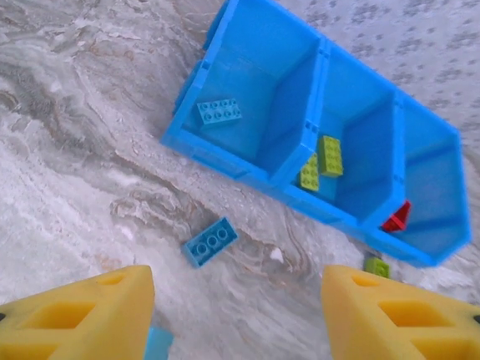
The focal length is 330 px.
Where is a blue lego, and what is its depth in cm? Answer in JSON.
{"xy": [209, 241], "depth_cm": 39.4}
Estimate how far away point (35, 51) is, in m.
0.393
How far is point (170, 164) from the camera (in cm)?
42.1
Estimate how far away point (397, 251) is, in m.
0.490
